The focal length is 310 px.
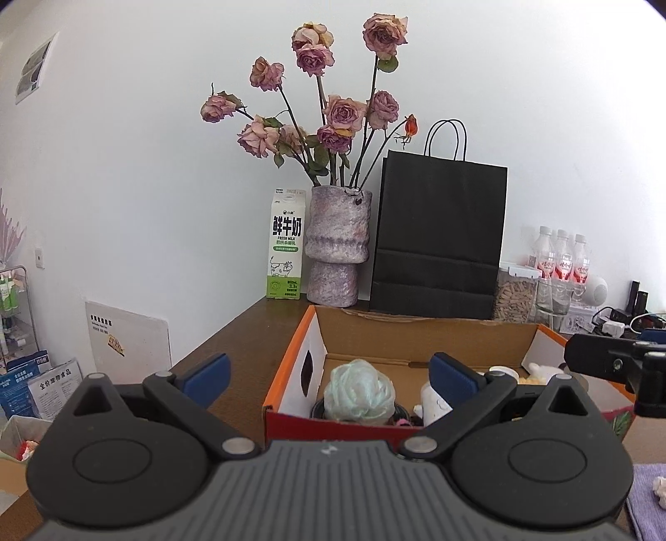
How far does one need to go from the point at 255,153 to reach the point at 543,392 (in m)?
0.528

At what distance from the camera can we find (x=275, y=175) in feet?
2.334

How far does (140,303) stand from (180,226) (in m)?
0.297

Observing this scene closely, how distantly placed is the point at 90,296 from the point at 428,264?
1109 mm

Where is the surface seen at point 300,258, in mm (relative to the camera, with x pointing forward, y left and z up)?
(648, 62, 43)

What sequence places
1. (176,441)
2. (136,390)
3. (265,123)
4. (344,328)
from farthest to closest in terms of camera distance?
(265,123) > (344,328) > (136,390) > (176,441)

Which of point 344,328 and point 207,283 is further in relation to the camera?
point 207,283

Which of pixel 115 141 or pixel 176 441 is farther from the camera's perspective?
pixel 115 141

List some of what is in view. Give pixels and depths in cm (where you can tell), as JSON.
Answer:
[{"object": "white bottle", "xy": [435, 401]}, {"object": "open cardboard box", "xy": [416, 333], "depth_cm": 38.8}, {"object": "purple cloth", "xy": [649, 499]}]

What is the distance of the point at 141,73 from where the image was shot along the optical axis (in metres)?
0.702

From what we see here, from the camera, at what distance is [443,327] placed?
383 millimetres

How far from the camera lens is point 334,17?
0.604 meters

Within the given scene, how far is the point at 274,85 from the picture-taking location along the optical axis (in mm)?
500

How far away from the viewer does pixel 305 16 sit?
2.011ft

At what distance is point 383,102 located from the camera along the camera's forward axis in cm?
48.1

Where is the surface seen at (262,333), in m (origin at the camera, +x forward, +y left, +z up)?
(0.471, 0.105, -0.086)

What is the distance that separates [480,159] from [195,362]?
702 millimetres

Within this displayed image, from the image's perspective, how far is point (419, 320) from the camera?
383 millimetres
